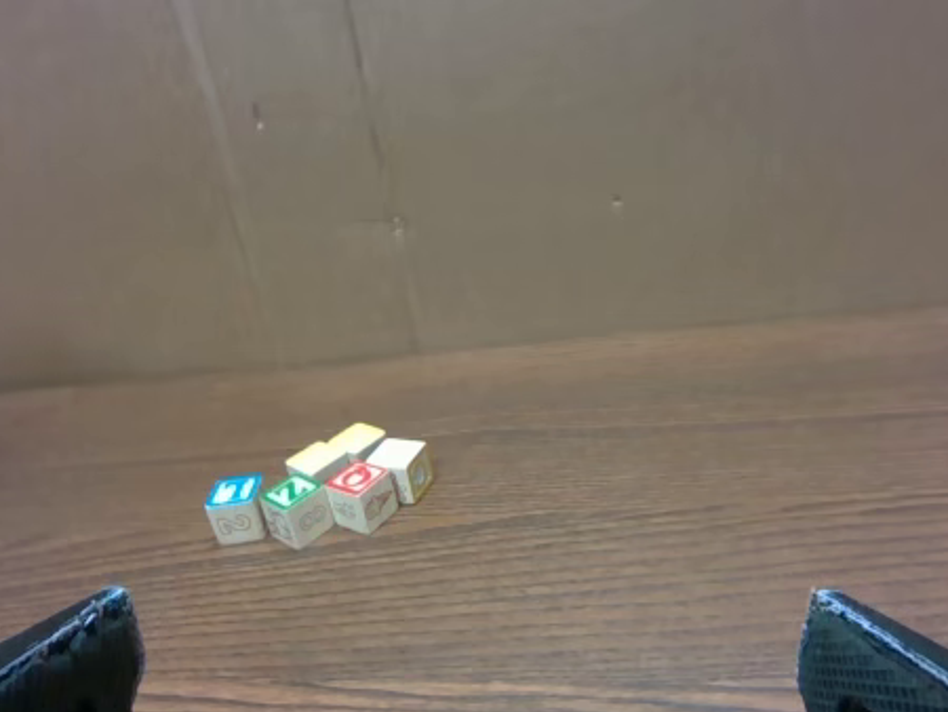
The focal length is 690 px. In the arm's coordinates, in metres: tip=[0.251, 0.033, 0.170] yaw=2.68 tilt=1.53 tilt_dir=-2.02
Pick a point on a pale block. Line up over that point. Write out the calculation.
Pale block: at (403, 453)
Spot straight below the gripper: below the picture
Gap right in the picture ≈ -0.069 m
Gap up in the picture ≈ 0.298 m
Picture right, in the arm's axes = (cos(yaw), sin(yaw)) = (cos(2.68), sin(2.68)) = (-0.895, 0.445)
Picture up, in the arm's axes = (-sin(yaw), cos(yaw)) = (-0.445, -0.895)
Move = gap right × picture right + gap up × picture up = -0.069 × (-0.895, 0.445) + 0.298 × (-0.445, -0.895) = (-0.071, -0.297) m
New position = tip + move = (0.251, 0.033) + (-0.071, -0.297) = (0.180, -0.264) m
Distance to move = √((-0.071)² + (-0.297)²) = 0.305 m
Lined up already (within 0.02 m)? 0.305 ≥ 0.02, so no
